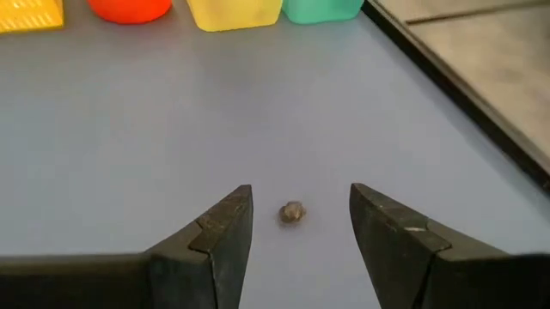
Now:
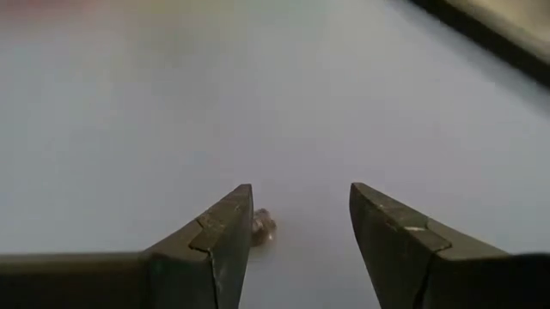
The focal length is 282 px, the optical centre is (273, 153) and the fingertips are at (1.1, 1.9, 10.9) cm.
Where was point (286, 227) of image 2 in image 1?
[314, 214]
